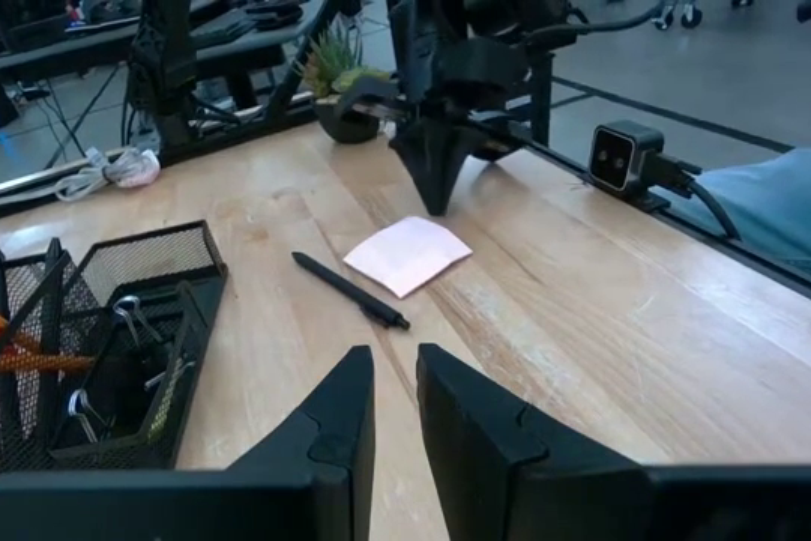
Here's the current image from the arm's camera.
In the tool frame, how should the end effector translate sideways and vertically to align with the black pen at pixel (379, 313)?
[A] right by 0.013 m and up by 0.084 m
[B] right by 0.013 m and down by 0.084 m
[B]
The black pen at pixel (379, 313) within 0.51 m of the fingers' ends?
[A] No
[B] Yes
[B]
